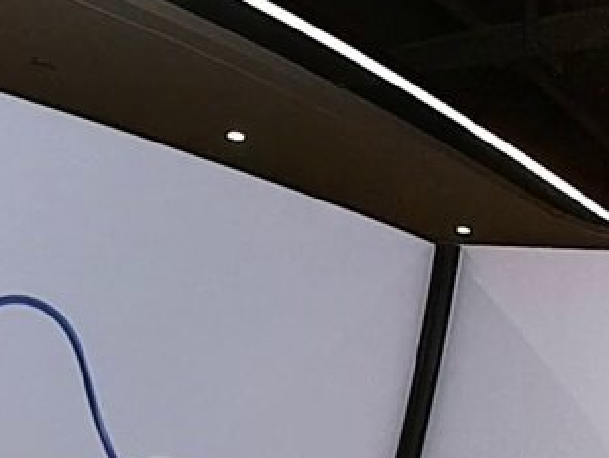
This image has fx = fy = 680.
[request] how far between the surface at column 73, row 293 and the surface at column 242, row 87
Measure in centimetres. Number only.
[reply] 290.3
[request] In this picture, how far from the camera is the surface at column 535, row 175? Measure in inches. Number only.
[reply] 170.5
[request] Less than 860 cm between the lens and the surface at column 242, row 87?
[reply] Yes.
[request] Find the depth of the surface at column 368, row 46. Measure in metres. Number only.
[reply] 3.274
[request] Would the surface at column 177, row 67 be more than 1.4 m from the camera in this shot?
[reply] Yes.
